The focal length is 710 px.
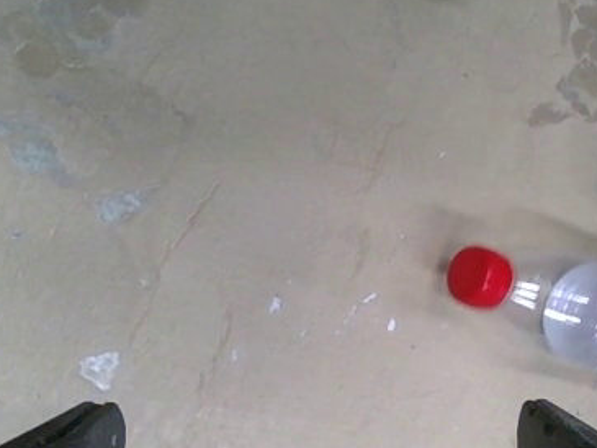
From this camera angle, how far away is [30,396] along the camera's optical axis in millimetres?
292

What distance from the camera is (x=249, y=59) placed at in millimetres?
318

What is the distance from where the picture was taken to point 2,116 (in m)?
0.276

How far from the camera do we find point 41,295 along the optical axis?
29.0 cm

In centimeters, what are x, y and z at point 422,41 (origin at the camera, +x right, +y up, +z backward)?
(6.3, 9.0, -35.9)

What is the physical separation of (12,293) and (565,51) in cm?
31.7

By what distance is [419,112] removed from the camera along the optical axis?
0.364 meters

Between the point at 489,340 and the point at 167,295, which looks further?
the point at 489,340

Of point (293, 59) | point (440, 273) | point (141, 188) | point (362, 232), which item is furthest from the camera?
point (440, 273)

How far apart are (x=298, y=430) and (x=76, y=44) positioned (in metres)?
0.206

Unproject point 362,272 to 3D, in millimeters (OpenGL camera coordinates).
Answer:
(33, -25, -360)

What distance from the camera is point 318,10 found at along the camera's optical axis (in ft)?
1.085

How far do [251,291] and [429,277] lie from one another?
105 mm

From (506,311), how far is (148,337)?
215 mm

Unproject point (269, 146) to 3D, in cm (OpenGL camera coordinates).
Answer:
(-1.3, 3.4, -32.7)

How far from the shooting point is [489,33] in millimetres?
378

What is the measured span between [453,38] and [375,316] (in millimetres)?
149

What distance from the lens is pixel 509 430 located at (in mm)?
428

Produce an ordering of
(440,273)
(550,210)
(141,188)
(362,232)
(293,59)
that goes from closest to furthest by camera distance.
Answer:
(141,188), (293,59), (362,232), (440,273), (550,210)

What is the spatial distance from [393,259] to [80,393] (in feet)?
0.544

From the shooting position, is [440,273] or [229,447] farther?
[440,273]

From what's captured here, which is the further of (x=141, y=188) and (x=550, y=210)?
(x=550, y=210)

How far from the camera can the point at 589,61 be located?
415 mm
